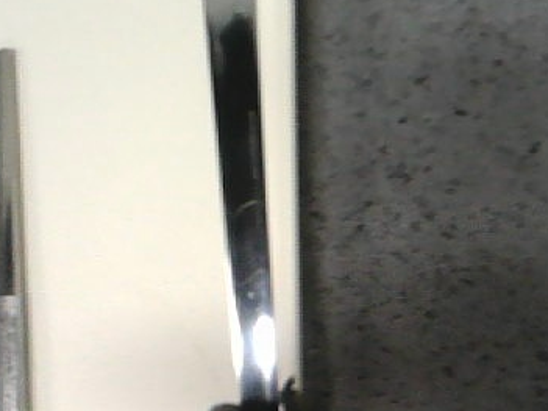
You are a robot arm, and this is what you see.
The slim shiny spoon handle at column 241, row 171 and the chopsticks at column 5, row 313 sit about 0.140 metres from each other.
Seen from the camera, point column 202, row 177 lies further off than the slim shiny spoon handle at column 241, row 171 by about 0.113 metres.
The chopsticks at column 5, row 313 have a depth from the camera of 0.223 metres.
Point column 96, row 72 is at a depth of 0.232 metres.
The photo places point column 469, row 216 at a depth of 0.213 metres.
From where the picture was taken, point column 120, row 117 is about 0.229 metres away.
